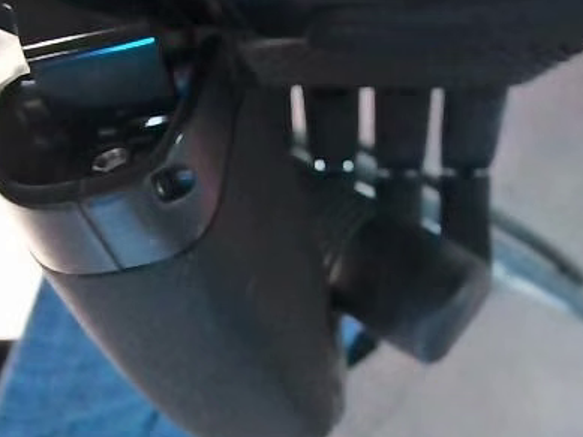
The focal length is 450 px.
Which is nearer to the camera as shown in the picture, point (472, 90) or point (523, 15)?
point (523, 15)

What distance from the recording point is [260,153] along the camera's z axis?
68 mm

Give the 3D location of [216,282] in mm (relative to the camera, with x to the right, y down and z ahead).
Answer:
(-10, 9, 65)

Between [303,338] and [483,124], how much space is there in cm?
7.7

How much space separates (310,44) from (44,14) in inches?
1.26

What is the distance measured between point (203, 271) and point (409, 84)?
0.04m

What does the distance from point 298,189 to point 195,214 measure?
2.3cm

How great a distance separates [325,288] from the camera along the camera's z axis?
0.282 ft

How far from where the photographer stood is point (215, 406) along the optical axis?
7.7cm

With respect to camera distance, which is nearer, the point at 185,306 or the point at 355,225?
the point at 185,306

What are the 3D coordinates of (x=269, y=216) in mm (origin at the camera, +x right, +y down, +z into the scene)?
(-3, 0, 70)

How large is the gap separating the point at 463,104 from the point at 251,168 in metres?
0.07

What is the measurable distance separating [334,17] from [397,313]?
0.07m

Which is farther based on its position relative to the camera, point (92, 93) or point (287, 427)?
point (287, 427)

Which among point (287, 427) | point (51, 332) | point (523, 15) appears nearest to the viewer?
point (523, 15)

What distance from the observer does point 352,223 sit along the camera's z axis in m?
0.12

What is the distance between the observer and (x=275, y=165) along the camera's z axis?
0.07m

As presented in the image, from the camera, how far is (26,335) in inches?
4.89

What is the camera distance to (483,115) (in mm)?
115

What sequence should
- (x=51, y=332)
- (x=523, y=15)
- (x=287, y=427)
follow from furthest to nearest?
1. (x=51, y=332)
2. (x=287, y=427)
3. (x=523, y=15)

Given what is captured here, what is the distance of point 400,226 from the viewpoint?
0.11 meters

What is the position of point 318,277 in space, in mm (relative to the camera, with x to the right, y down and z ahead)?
(5, 11, 83)

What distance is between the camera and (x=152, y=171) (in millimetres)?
55
